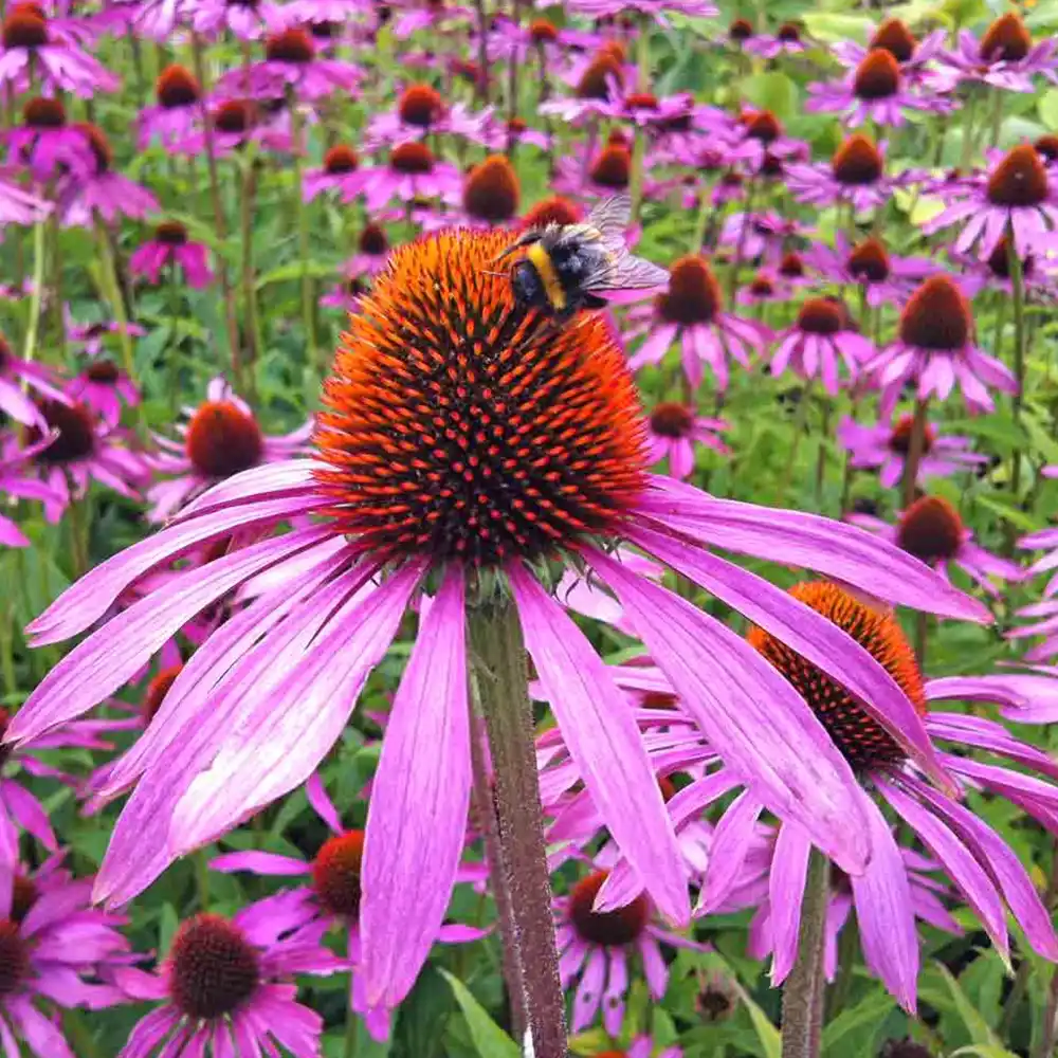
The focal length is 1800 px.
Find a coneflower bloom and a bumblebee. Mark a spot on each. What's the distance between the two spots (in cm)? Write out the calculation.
Coneflower bloom: at (458, 511), depth ≈ 20.1 cm
Bumblebee: at (579, 262), depth ≈ 21.7 cm
Gap across the image ≈ 3.3 cm
Depth gap = 21.7 - 20.1 = 1.6 cm
Distance = √(gap across the image² + depth gap²) = √(3.3² + 1.6²) = 3.7 cm
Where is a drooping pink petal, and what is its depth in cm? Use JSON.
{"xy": [417, 805], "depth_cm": 16.9}
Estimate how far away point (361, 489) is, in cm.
20.6
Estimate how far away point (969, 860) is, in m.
0.212
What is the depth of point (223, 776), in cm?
16.8
